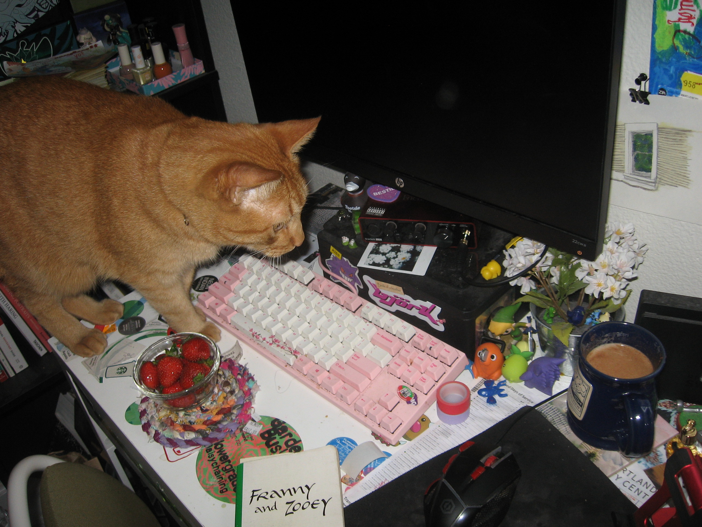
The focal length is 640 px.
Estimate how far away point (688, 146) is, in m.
0.632
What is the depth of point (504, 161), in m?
0.657
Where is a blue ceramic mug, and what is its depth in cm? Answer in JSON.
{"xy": [616, 396], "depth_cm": 61.2}
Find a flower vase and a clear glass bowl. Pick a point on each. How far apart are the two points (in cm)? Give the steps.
Flower vase: at (556, 342), depth ≈ 71.6 cm
Clear glass bowl: at (193, 390), depth ≈ 73.0 cm
Gap in the image plane ≈ 41.5 cm
Depth gap = 73.0 − 71.6 = 1.4 cm
Distance = √(gap in the image plane² + depth gap²) = √(41.5² + 1.4²) = 41.5 cm
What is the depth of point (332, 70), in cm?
75.3
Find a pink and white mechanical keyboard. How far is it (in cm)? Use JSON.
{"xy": [335, 341], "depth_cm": 76.3}
